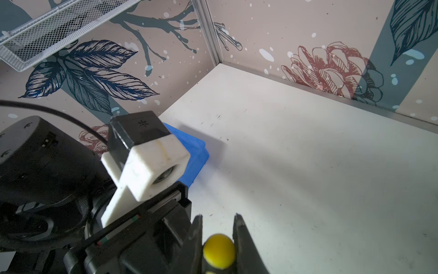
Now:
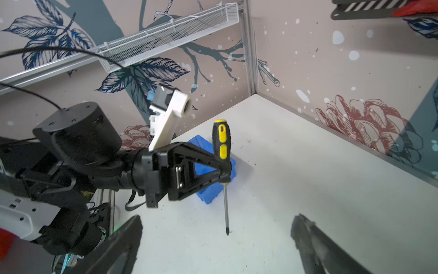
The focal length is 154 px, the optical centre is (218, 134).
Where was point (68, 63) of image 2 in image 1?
out of view
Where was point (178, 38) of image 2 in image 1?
[108, 11]
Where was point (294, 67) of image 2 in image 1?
[252, 24]
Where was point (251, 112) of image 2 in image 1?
[217, 84]
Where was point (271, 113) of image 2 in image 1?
[238, 80]
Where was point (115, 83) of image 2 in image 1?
[44, 84]
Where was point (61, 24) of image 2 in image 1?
out of view
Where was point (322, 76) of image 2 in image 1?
[281, 27]
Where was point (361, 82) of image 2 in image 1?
[320, 26]
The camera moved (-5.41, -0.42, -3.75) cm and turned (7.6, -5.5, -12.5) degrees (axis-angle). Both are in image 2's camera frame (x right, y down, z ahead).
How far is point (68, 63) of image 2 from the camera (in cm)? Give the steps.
Match in image 1: out of view, so can't triangulate
Depth ≈ 45.4 cm
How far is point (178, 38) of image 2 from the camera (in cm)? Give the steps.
Match in image 1: (108, 11)
Lens distortion: small, but non-square pixels can throw off triangulation
Depth ≈ 53.5 cm
